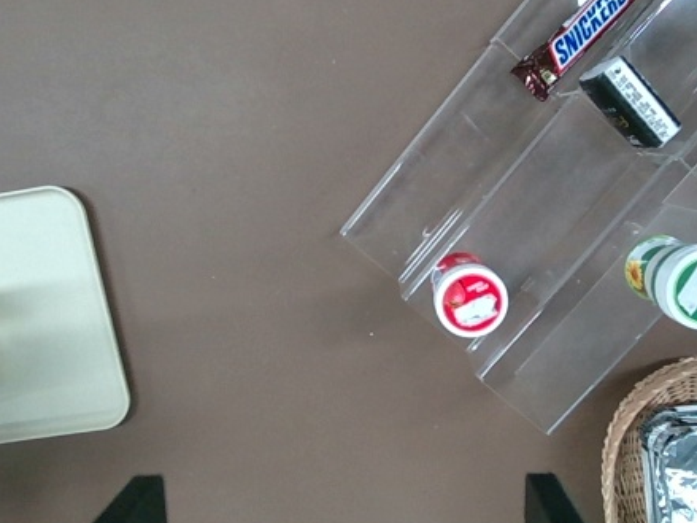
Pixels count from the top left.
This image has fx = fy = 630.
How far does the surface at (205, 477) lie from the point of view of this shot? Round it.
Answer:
Roughly 0.68 m
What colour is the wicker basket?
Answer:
Tan brown
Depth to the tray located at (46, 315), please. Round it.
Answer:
Roughly 0.66 m
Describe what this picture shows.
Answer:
A brownish-grey surface seen from above holds a clear plastic organizer with a Snickers bar, a dark box and two small containers, with a pale tray on the left and a wicker basket holding a shiny silver package at the lower right.
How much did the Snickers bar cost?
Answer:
Can't tell from the photo
